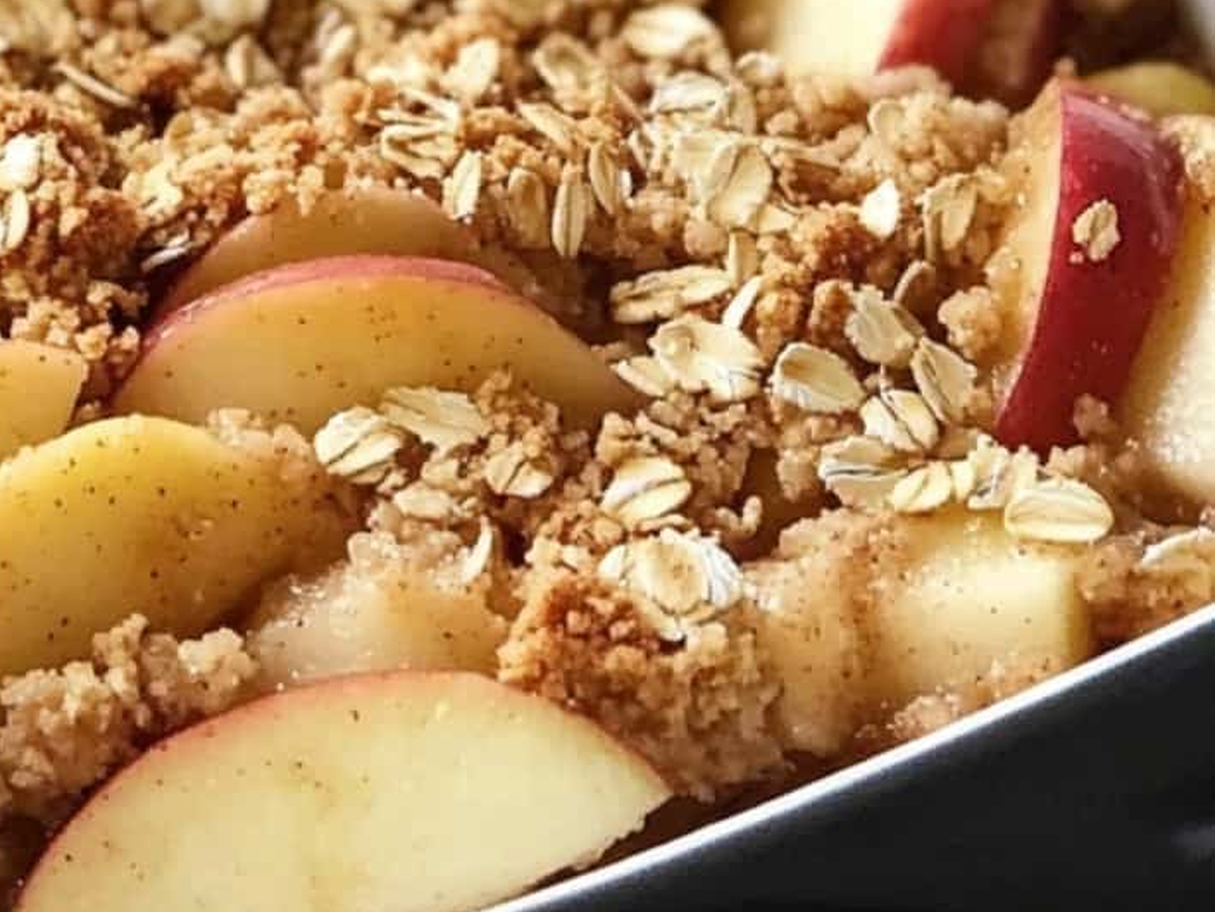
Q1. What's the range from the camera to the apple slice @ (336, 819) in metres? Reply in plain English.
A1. Approximately 0.578 m.

